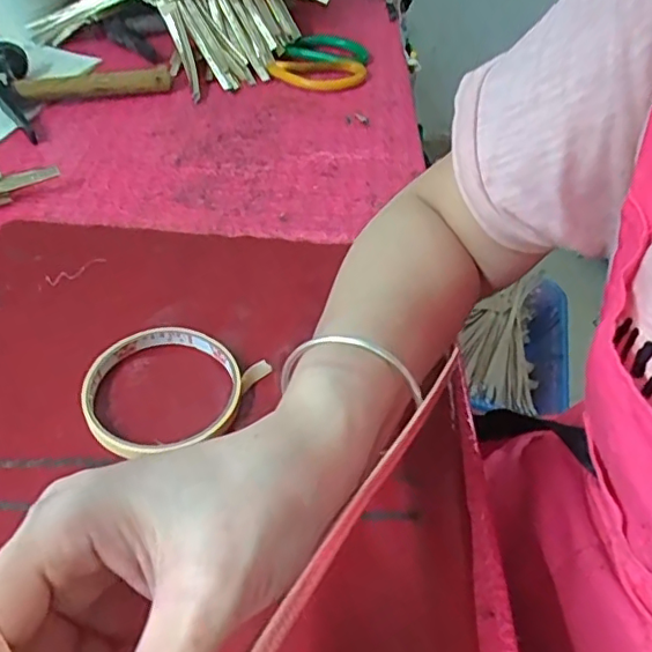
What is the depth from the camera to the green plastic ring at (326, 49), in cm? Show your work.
Opposite edges: (285, 47), (369, 53)
True size parallel to the image plane ~ 8.6 cm
Size in pixels = sqrt((369 - 285)**2 + (53 - 47)**2) = 84 px
Focal length ~ 650 px
Depth = focal length * true size / size in pixels = 650 * 8.6 / 84 = 66.5 cm
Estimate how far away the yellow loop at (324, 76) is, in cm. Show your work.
Opposite edges: (270, 74), (368, 74)
True size parallel to the image plane ~ 9.5 cm
Size in pixels = 368 - 270 = 98 px
Depth = focal length * true size / size in pixels = 650 * 9.5 / 98 = 63.0 cm
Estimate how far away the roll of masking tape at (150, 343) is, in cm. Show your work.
Opposite edges: (84, 418), (271, 365)
True size parallel to the image plane ~ 10.6 cm
Size in pixels = sqrt((271 - 84)**2 + (418 - 365)**2) = 194 px
Depth = focal length * true size / size in pixels = 650 * 10.6 / 194 = 35.5 cm
